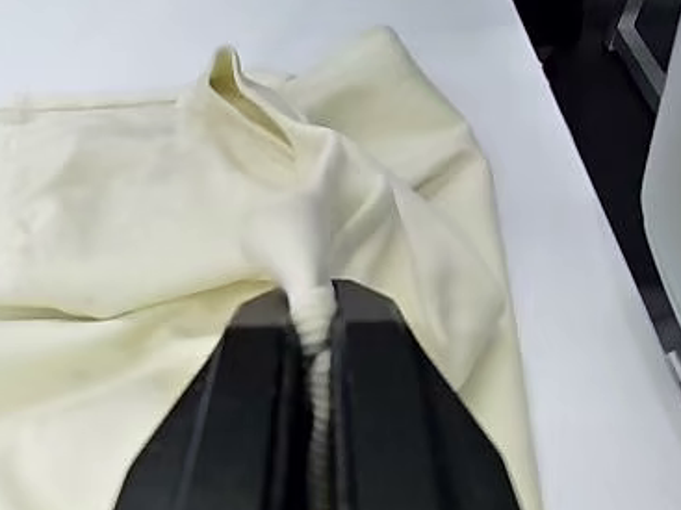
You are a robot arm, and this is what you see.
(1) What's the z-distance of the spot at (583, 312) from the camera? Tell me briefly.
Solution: The range from the camera to the spot at (583, 312) is 18.2 centimetres.
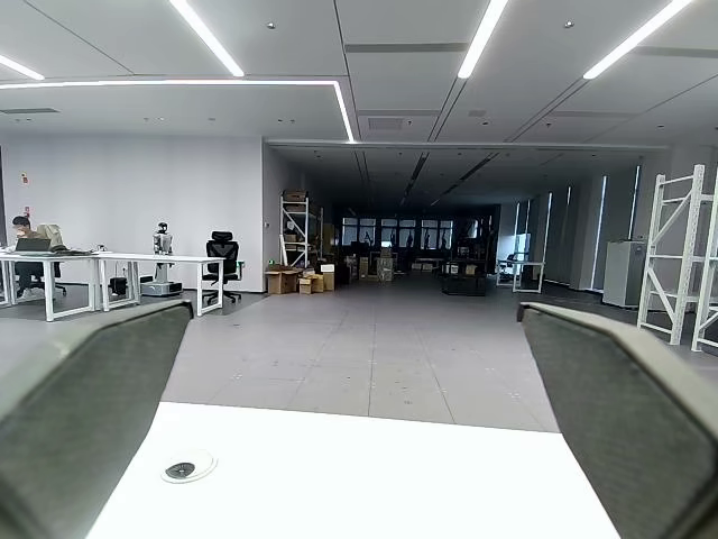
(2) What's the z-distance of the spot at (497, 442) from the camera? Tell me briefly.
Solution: The range from the camera to the spot at (497, 442) is 43.6 centimetres.
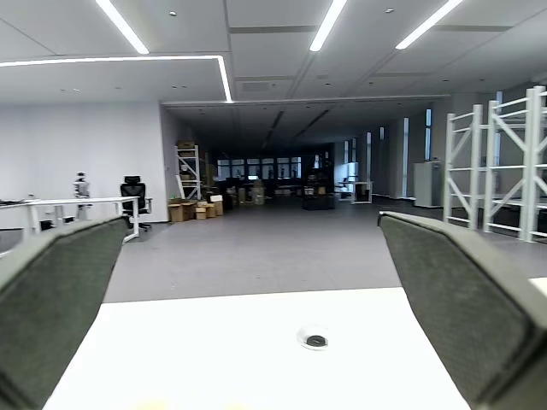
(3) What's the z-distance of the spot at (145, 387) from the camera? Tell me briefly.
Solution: The range from the camera to the spot at (145, 387) is 29.8 centimetres.
